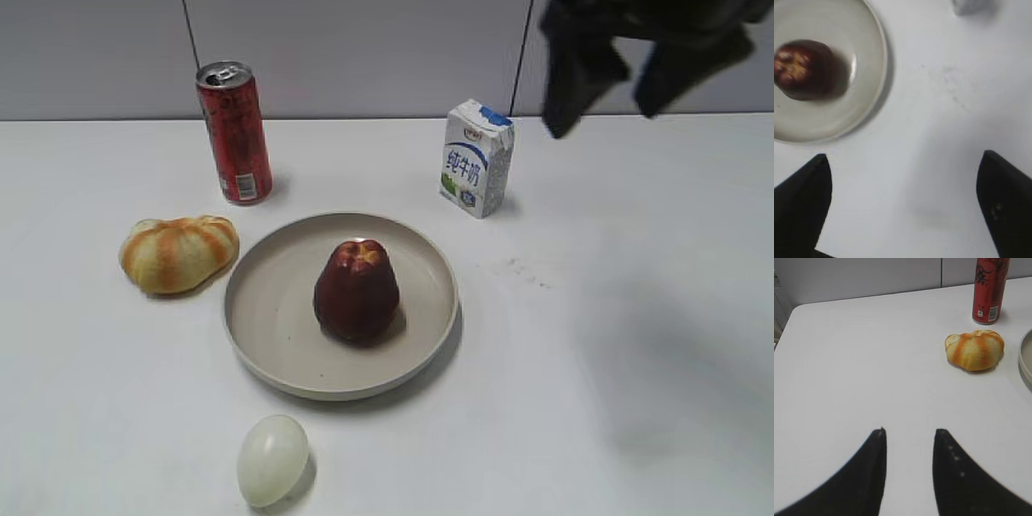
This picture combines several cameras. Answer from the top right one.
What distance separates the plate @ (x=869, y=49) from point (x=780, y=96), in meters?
0.135 meters

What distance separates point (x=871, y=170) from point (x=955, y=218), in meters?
0.119 meters

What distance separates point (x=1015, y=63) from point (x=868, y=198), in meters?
0.243 meters

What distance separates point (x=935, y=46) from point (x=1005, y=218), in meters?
0.255 meters

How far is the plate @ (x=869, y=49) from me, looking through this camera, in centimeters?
32.6 centimeters

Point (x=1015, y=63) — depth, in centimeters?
30.6 centimeters

